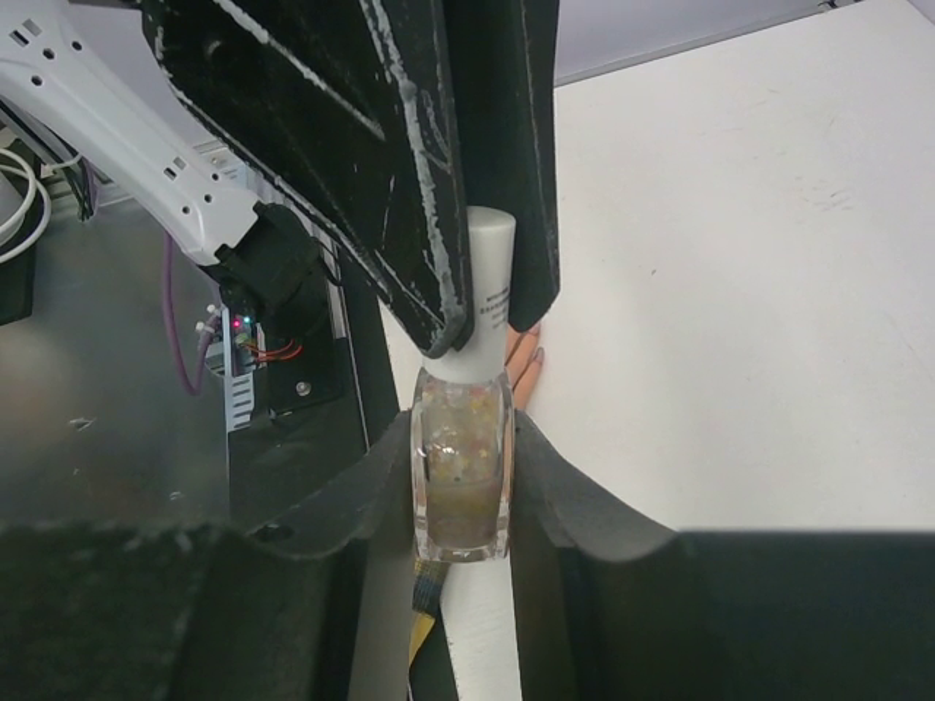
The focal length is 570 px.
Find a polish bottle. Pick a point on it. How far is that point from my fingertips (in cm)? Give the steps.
Where the fingertips would meet: pixel (463, 425), depth ~ 14.9 cm
Polish bottle: pixel (462, 408), depth ~ 11.3 cm
Forward = object depth - fingertip depth = 11.3 - 14.9 = -3.6 cm
Right of the fingertips ~ 0.0 cm
Down from the fingertips ~ -0.8 cm
Distance = sqrt(forward**2 + right**2 + down**2) = sqrt((-3.6)**2 + 0.0**2 + (-0.8)**2) = 3.7 cm
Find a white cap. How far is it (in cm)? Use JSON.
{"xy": [475, 364], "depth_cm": 11.1}
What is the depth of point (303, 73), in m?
0.102
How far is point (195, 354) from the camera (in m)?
0.580
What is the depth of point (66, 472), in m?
0.537
